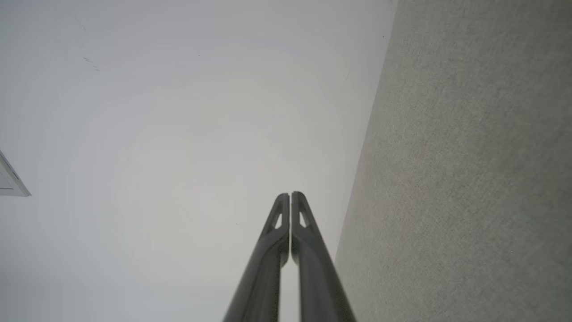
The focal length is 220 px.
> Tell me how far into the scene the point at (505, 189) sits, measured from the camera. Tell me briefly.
Approximately 139 millimetres.
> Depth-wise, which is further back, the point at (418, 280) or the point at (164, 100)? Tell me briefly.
The farther one is the point at (164, 100).
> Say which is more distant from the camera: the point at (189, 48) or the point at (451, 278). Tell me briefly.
The point at (189, 48) is the more distant one.
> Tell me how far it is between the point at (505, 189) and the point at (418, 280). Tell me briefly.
Estimated: 134 millimetres.
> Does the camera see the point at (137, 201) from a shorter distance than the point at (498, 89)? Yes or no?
no
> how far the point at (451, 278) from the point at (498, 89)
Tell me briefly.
approx 151 millimetres
